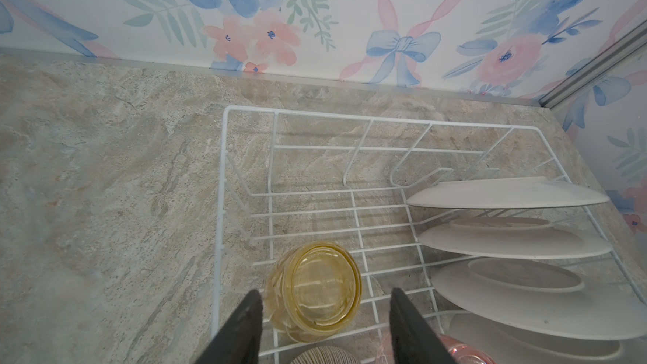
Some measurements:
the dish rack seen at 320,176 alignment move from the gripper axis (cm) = left by 0.4 / down by 9.7
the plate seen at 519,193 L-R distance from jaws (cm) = right by 18.7
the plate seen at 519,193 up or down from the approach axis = down
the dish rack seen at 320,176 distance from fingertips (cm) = 27.4
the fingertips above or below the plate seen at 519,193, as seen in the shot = below
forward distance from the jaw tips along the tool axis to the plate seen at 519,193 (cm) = 13.4
